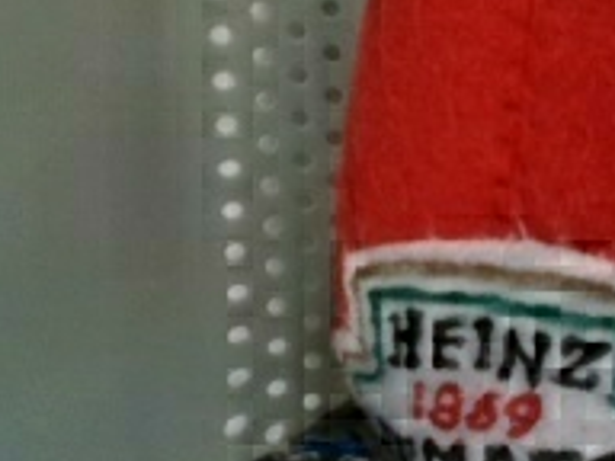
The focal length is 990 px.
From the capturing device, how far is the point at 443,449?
0.428 ft

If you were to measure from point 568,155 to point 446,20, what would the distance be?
0.077 ft

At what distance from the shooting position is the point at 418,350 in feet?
0.426

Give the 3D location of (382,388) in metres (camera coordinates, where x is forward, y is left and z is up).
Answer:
(0.133, -0.010, -0.021)

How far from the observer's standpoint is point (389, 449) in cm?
13.2

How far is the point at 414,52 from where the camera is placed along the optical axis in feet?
0.429

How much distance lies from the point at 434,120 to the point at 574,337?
34 millimetres

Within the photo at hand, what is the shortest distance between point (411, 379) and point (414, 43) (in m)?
0.045

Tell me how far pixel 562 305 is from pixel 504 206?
15 mm

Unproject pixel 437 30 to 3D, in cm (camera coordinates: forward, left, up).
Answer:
(12.9, -1.7, 2.6)

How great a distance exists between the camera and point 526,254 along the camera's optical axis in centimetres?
12.5

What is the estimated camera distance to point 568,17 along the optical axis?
0.404ft

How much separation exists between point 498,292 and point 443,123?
0.076 feet

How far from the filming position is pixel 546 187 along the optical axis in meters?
0.124

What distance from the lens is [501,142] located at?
0.125 m

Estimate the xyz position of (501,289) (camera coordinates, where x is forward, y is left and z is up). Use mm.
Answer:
(126, -25, -8)

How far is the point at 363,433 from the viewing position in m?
0.138
